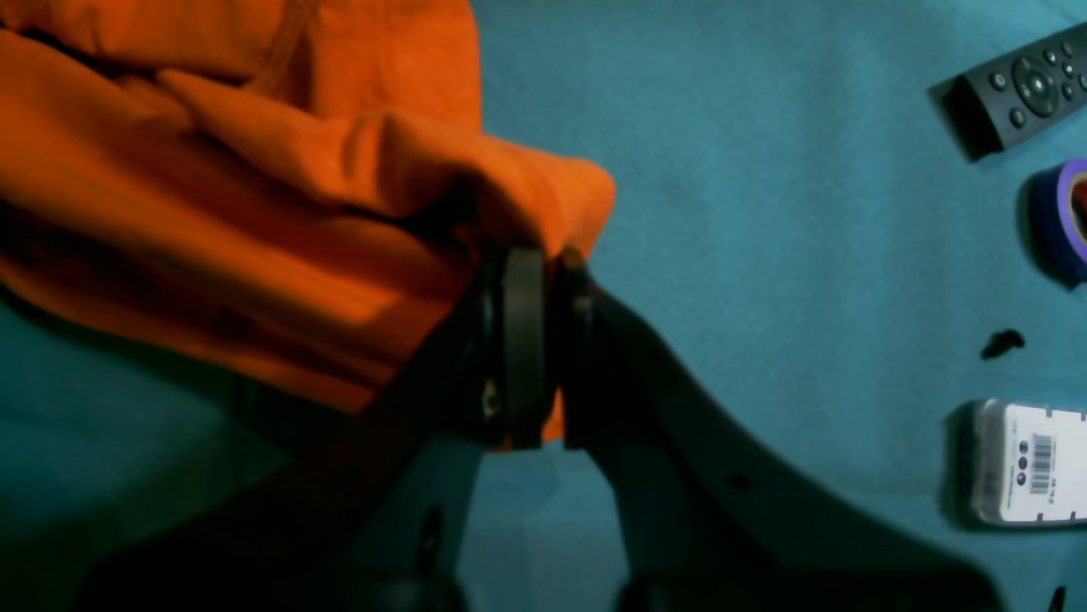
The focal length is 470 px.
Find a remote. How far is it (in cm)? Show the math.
Pixel: (1021, 92)
Endpoints: (1010, 53), (1046, 126)
Apparent size = √((1046 - 1010)² + (126 - 53)²) = 81 px
Real size ≈ 3.6 cm
Distance from the camera = focal length × real size / apparent size = 470 × 3.6 / 81 = 20.9 cm
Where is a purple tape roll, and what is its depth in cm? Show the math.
Pixel: (1055, 219)
Endpoints: (1058, 166), (1058, 269)
Apparent size = 269 - 166 = 103 px
Real size ≈ 4.5 cm
Distance from the camera = focal length × real size / apparent size = 470 × 4.5 / 103 = 20.5 cm
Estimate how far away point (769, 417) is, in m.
0.184
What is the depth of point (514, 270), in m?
0.098
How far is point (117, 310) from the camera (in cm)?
13.4
